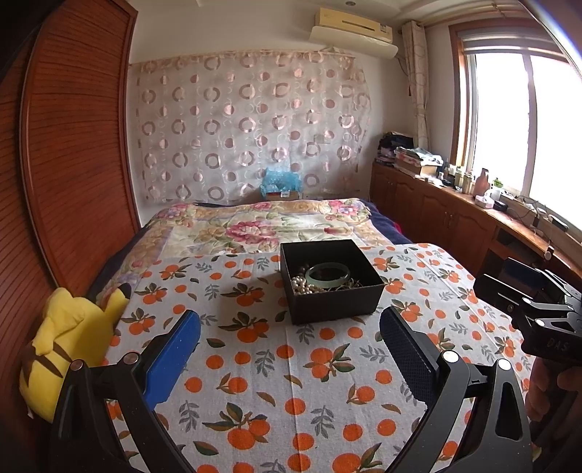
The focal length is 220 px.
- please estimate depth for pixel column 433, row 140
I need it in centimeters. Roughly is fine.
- 168 centimeters
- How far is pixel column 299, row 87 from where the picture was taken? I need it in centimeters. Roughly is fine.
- 168 centimeters
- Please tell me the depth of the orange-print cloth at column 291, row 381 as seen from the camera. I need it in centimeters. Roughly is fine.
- 22 centimeters
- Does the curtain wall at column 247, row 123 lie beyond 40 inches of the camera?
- Yes
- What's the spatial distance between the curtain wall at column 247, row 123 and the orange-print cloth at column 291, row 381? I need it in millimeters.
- 2053 millimeters
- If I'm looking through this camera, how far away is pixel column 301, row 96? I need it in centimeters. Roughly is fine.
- 173 centimeters
